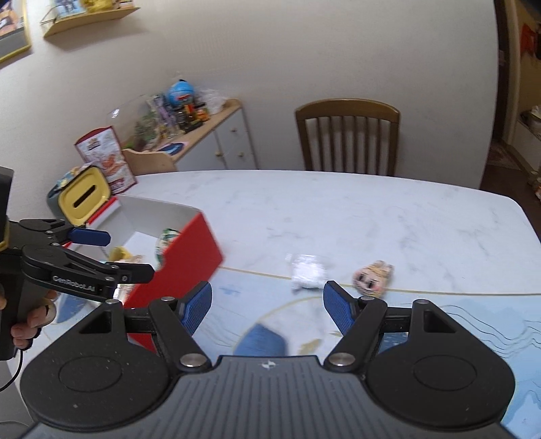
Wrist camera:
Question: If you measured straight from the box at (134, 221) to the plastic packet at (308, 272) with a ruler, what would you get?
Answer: Approx. 40.7 cm.

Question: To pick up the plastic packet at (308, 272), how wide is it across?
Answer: Approx. 5.0 cm.

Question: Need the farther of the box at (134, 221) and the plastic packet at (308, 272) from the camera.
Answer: The box.

